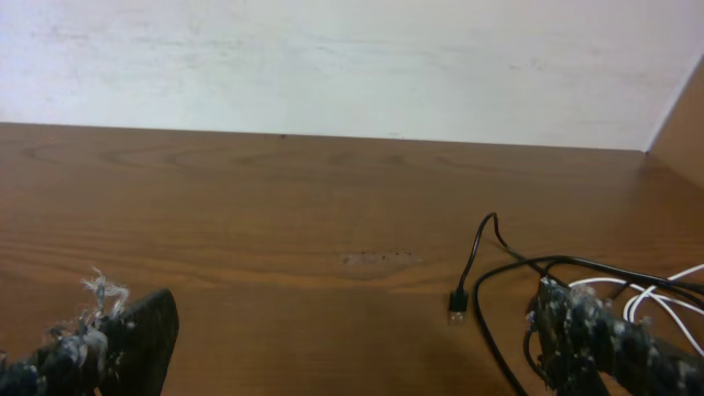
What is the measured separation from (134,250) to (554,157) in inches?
24.45

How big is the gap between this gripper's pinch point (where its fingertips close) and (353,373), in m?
0.188

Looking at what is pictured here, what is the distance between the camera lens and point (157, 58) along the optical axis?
54.5 cm

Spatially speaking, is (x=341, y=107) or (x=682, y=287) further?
(x=341, y=107)

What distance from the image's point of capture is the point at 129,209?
410mm

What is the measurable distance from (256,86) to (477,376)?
499mm

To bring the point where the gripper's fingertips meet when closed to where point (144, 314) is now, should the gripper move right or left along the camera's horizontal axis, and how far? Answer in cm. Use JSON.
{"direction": "left", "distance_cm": 4.6}

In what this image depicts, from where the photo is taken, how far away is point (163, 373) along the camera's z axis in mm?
87

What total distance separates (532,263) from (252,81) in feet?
1.542

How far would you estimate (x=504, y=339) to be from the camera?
11.40 inches

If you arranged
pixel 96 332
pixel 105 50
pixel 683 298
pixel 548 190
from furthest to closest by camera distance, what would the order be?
pixel 105 50 → pixel 548 190 → pixel 683 298 → pixel 96 332

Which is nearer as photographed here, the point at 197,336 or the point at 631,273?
the point at 197,336

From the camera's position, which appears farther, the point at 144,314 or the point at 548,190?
the point at 548,190

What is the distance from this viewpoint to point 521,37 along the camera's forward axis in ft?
1.762

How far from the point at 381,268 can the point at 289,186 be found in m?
0.183

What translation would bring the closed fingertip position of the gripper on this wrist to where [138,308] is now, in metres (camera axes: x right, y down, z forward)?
(-0.048, -0.009, -0.014)

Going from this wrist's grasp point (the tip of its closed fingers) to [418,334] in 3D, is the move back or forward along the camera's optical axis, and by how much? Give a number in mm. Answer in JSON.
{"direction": "forward", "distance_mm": 195}

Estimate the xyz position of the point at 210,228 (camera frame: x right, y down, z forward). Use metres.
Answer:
(-0.151, 0.035, 0.391)

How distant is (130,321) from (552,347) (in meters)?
0.099

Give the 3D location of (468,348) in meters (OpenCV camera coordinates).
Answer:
(0.094, 0.120, 0.281)

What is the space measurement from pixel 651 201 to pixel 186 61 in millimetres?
708

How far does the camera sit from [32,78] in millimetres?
558

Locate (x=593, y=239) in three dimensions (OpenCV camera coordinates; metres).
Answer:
(0.285, 0.050, 0.412)

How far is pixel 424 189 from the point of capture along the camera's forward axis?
48.4cm

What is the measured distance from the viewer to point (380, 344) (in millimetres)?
280

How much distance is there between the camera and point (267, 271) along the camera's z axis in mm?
340

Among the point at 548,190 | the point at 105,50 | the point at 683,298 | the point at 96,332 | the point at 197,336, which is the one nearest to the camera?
the point at 96,332
